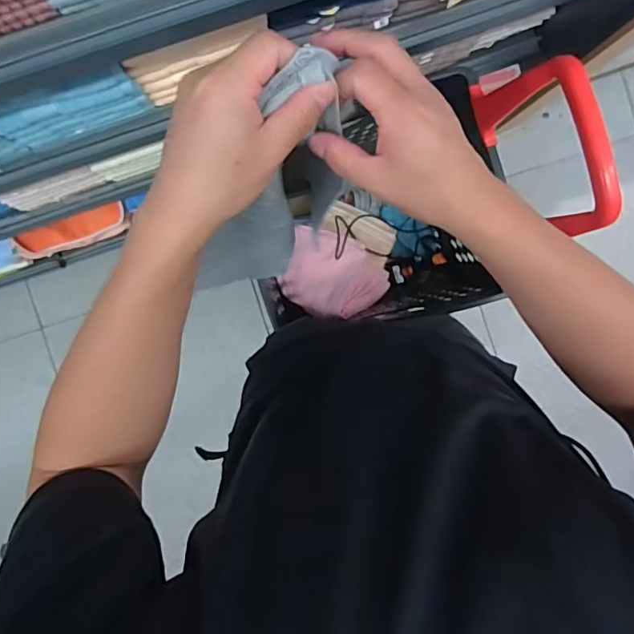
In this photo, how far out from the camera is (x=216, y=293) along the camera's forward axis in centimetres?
152.9

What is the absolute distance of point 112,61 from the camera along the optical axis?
58.5cm

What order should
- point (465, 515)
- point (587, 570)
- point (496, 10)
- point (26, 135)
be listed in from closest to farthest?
point (587, 570) → point (465, 515) → point (26, 135) → point (496, 10)

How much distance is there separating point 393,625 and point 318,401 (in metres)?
0.204

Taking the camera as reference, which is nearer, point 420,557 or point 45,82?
point 420,557

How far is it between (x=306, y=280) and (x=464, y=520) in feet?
2.778

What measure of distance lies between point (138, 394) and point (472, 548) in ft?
0.780

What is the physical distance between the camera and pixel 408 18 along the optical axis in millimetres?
733

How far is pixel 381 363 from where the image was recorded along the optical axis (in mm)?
448

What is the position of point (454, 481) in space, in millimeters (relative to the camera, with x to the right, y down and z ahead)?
(79, 92, 297)

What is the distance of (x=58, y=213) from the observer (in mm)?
1145

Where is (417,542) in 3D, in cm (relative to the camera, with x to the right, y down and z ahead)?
(5.0, 10.9, 26.0)

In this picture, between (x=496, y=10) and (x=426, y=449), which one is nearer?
(x=426, y=449)

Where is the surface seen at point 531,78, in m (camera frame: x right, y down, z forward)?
(0.296, -0.329, 0.656)

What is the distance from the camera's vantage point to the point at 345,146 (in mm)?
321

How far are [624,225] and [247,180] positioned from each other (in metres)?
1.755

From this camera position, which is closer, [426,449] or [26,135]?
[426,449]

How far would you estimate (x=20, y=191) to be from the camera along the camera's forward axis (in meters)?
0.957

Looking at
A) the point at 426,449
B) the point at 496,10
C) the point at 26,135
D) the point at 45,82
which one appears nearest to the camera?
the point at 426,449

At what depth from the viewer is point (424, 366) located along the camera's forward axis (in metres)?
0.428

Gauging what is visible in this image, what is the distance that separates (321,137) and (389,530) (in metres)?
0.237

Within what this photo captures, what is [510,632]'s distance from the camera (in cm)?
21.6

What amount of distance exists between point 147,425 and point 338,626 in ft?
0.707
